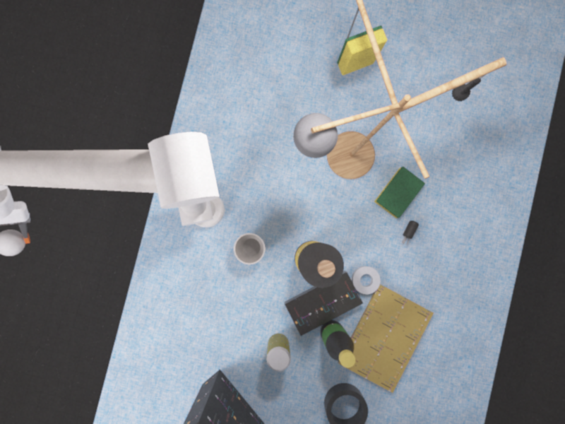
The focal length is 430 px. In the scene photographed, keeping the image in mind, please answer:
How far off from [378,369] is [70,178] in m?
0.840

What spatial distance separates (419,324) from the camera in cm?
106.2

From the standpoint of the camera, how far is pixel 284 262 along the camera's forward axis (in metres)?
1.077

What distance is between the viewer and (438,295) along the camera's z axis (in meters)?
1.080

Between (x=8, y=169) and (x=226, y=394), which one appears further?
(x=226, y=394)

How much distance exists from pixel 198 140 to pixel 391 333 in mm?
787

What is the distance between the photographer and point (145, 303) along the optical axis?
106.6 cm

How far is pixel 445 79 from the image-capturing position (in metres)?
1.105

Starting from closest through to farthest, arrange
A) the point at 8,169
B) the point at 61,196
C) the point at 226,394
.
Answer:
the point at 8,169
the point at 226,394
the point at 61,196

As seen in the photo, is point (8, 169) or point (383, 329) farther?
point (383, 329)

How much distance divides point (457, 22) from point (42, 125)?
5.185 feet

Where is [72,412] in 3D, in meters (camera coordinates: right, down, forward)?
(-0.837, 0.798, 1.704)

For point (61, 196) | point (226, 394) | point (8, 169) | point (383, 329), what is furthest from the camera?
point (61, 196)

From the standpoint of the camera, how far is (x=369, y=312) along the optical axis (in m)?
1.061

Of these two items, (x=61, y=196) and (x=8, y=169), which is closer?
(x=8, y=169)

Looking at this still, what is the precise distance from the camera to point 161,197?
0.469 m

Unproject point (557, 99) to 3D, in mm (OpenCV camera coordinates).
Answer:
(1155, -470, 1795)

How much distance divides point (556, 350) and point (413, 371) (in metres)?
1.056

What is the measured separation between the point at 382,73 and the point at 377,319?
2.059 feet

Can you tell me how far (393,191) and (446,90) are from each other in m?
0.434

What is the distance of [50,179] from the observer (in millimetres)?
564

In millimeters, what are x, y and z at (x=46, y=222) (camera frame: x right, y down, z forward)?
(-956, 44, 1736)

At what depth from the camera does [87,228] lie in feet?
5.702
